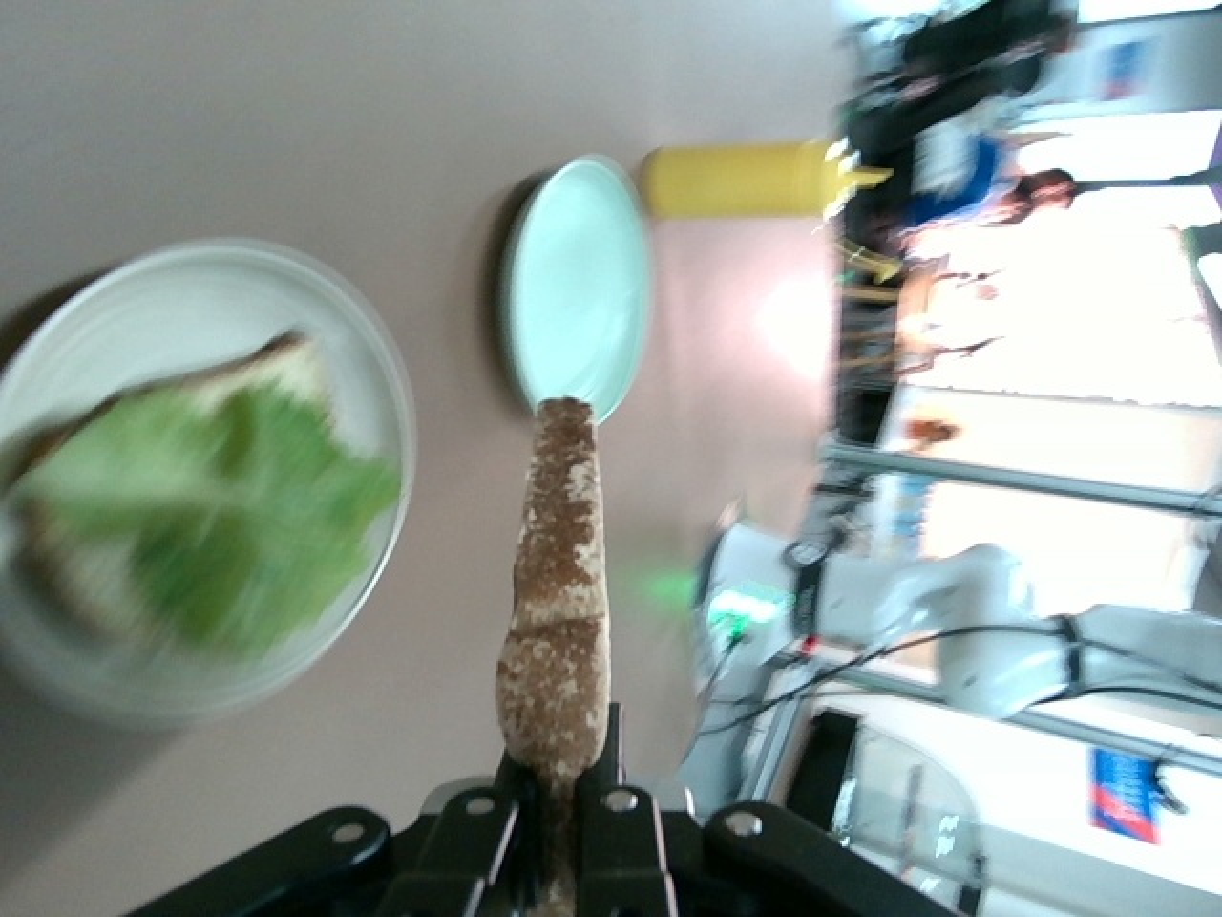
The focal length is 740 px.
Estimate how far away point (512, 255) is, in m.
0.497
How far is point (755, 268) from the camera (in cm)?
108.3
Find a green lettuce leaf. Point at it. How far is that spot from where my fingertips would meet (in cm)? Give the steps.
Where the fingertips would meet: pixel (570, 746), depth ≈ 16.4 cm
Green lettuce leaf: pixel (243, 507), depth ≈ 32.9 cm
Forward = object depth - fingertip depth = 32.9 - 16.4 = 16.5 cm
Right of the fingertips ≈ -15.7 cm
Down from the fingertips ≈ -4.4 cm
Total distance = √(forward² + right² + down²) = √(16.5² + (-15.7)² + (-4.4)²) = 23.2 cm
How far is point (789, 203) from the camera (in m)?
0.640
